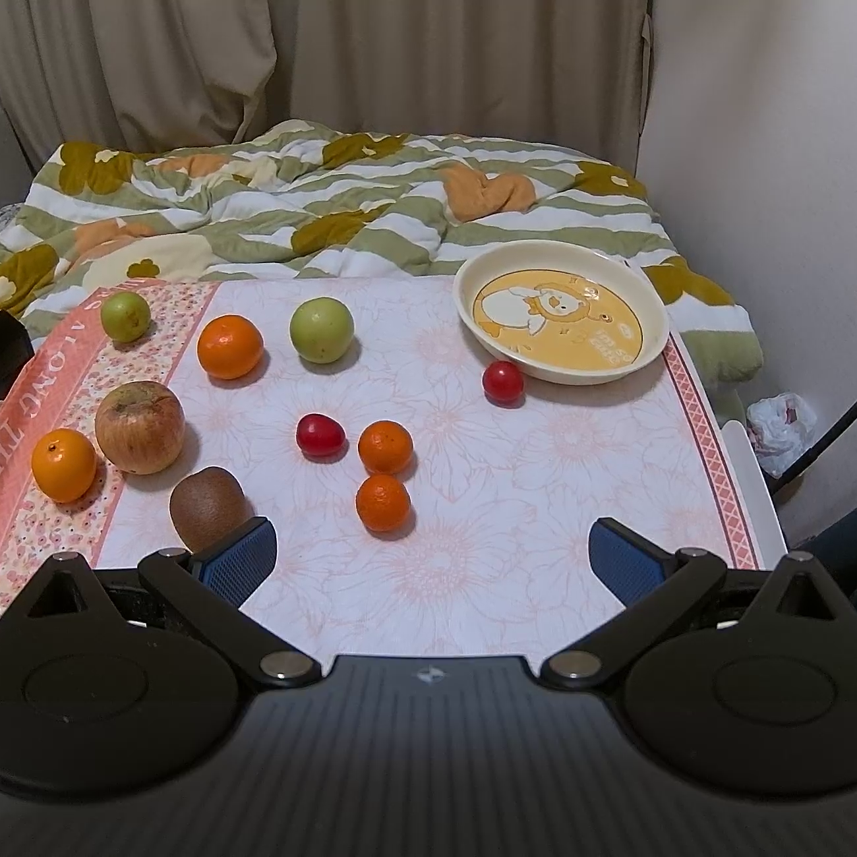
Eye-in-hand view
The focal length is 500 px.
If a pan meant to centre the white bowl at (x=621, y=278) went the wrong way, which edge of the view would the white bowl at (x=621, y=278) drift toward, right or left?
right

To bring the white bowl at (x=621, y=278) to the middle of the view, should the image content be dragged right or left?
left

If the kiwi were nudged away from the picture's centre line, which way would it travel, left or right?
left

